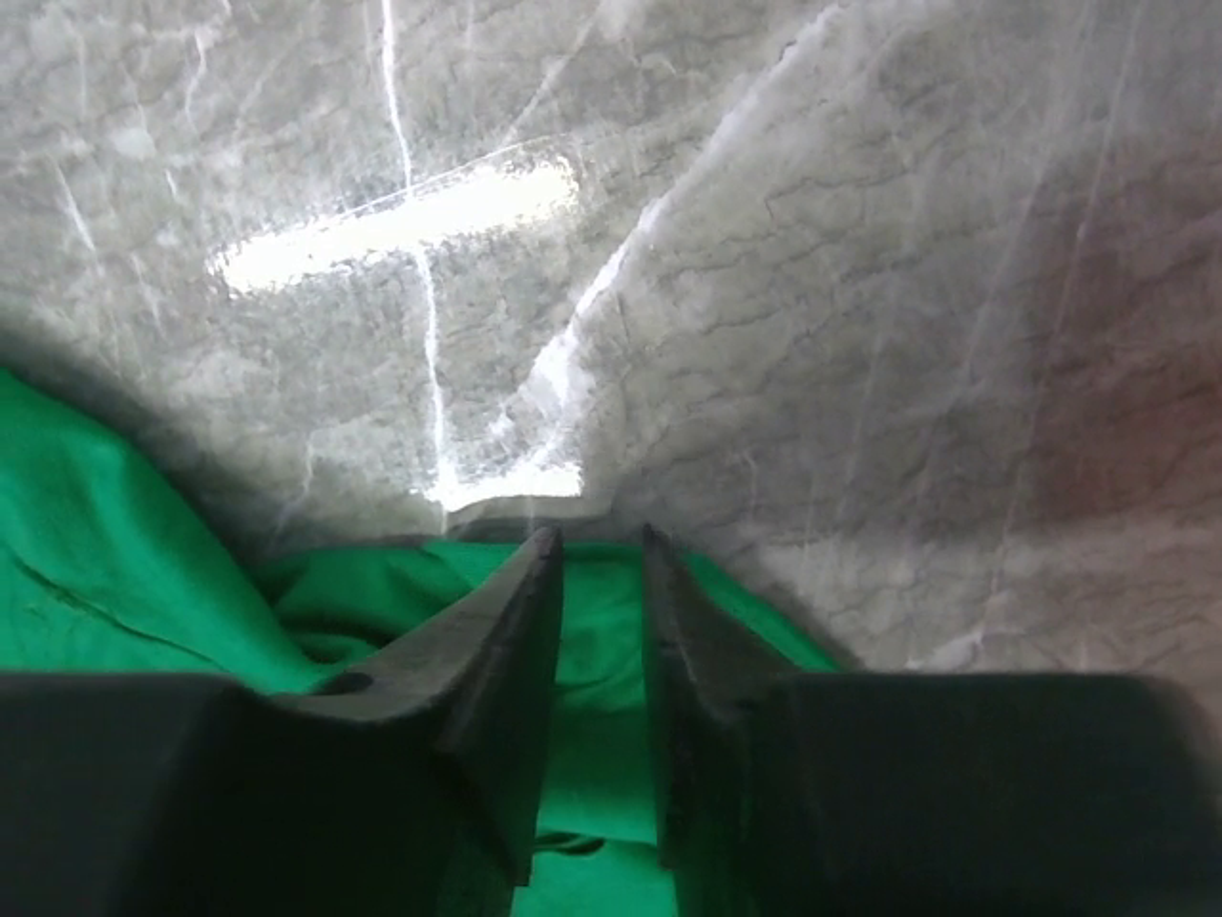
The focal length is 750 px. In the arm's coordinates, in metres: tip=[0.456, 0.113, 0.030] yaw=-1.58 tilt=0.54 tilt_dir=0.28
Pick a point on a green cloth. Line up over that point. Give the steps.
Green cloth: at (117, 581)
Spot straight below the gripper: (613, 515)
Offset right in the picture ≈ -0.106 m
Offset up in the picture ≈ -0.014 m
Picture right, in the arm's axes = (cos(yaw), sin(yaw)) = (cos(-1.58), sin(-1.58)) = (-0.009, -1.000)
Picture up, in the arm's axes = (-sin(yaw), cos(yaw)) = (1.000, -0.009)
Move = offset right × picture right + offset up × picture up = -0.106 × (-0.009, -1.000) + (-0.014) × (1.000, -0.009) = (-0.013, 0.106) m
Goal = tip + move = (0.456, 0.113) + (-0.013, 0.106) = (0.443, 0.219) m
Length of the move = √((-0.013)² + 0.106²) = 0.107 m
Already lined up (within 0.02 m)? 0.107 ≥ 0.02, so no
